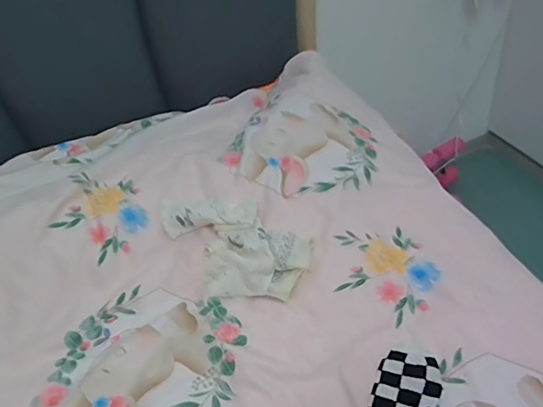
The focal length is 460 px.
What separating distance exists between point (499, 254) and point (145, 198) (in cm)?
57.2

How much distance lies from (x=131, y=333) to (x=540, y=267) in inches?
62.75

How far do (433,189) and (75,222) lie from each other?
59.5 centimetres

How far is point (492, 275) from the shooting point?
2.092ft

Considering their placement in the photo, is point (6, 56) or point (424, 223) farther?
point (6, 56)

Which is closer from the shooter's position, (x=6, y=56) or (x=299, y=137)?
(x=299, y=137)

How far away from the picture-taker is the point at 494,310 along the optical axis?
59.3cm

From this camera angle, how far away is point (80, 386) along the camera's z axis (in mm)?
627

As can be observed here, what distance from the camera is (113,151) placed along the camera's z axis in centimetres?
89.1

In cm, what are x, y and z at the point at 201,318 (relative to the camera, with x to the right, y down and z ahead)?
(-10.1, 17.1, 66.4)

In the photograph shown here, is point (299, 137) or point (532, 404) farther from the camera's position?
point (299, 137)

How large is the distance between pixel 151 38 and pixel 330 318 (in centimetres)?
71.7

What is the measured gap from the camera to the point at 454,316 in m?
0.598

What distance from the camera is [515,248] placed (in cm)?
174.5

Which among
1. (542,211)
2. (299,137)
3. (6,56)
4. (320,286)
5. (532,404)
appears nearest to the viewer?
(532,404)

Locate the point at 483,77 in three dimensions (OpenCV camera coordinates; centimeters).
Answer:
(71.9, -41.5, 157.9)

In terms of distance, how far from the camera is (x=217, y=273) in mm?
686

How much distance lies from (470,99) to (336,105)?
93.3 cm

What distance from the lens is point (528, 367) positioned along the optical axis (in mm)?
533

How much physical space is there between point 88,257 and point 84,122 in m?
0.404

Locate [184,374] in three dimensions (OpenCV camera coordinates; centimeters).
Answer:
(-11.7, 23.5, 61.2)

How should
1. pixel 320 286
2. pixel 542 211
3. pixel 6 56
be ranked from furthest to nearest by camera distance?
pixel 542 211, pixel 6 56, pixel 320 286

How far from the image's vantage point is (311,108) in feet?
2.852
